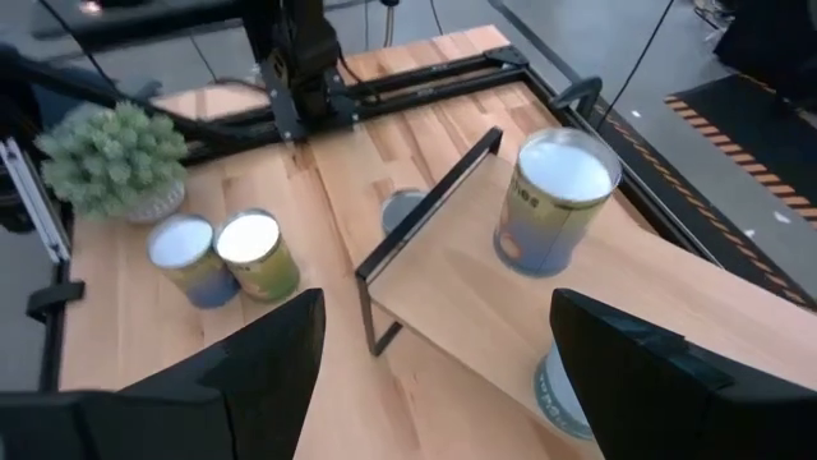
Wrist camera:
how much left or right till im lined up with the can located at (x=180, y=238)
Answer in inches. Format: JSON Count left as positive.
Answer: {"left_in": 9.6}
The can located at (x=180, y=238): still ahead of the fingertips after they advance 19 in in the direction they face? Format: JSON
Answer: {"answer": false}
